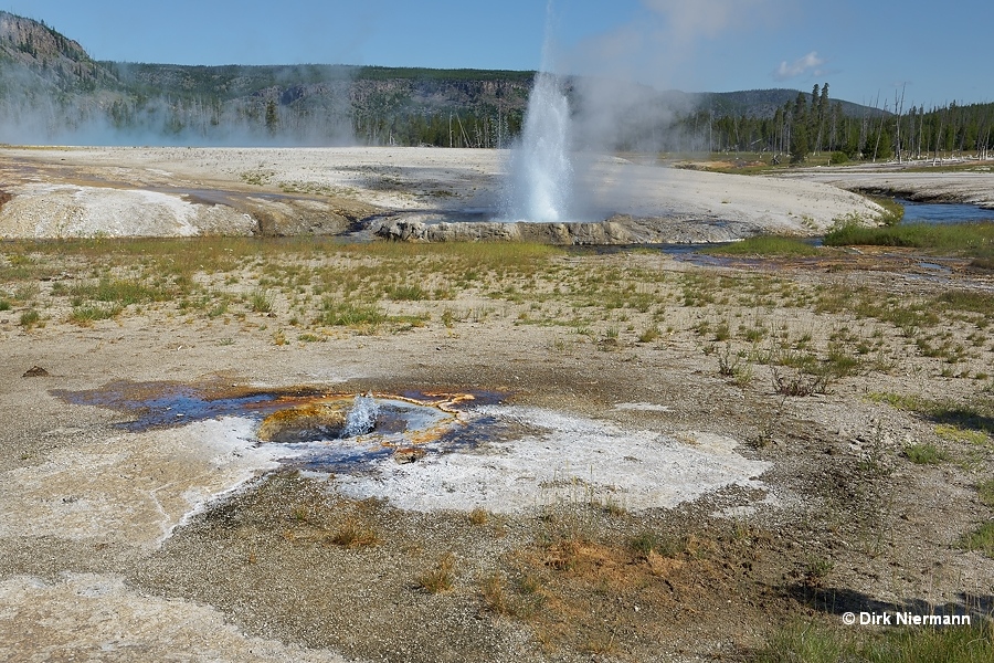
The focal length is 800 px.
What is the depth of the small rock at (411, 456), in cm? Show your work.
Endpoints: (393, 456), (425, 454)
Physical size ~ 35.4 cm
Apparent size = sqrt((425 - 393)**2 + (456 - 454)**2) = 32 px
Distance from the camera = focal length * physical size / apparent size = 800 * 35.4 / 32 = 885.0 cm
